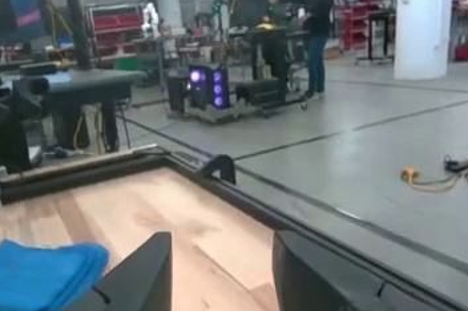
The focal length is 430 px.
With respect to the gripper, is the blue cloth located at (27, 281) located on the left or on the right?
[A] left
[B] right
Answer:
[A] left
What's the distance from my viewpoint to the blue cloth located at (27, 281)?
[A] 6.9 in
[B] 29.5 in
[C] 18.1 in
[D] 11.2 in
Answer:
[C] 18.1 in
I'd like to know the vertical offset, gripper frame, from my fingers' line to the blue cloth located at (27, 281).
[A] up by 8.5 in
[B] down by 8.5 in
Answer:
[B] down by 8.5 in
